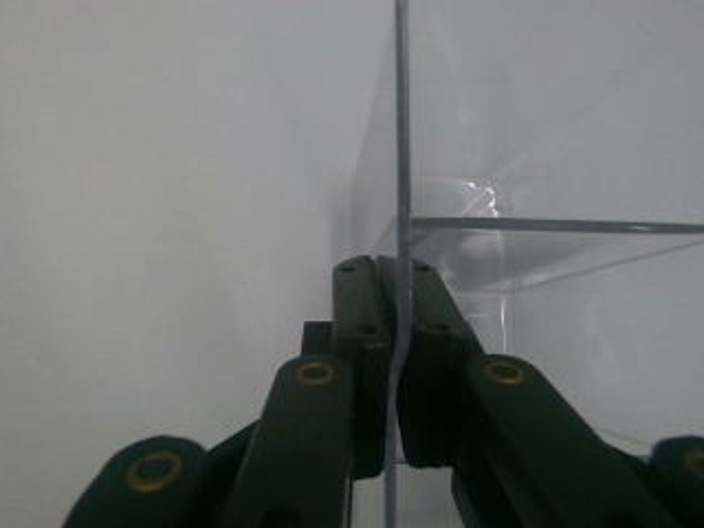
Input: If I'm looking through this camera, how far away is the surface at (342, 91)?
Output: 20 cm
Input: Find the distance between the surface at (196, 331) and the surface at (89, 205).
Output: 6 cm
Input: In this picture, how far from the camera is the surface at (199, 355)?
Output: 17 cm
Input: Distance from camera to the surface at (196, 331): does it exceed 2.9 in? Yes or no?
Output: Yes
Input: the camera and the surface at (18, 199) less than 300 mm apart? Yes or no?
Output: Yes
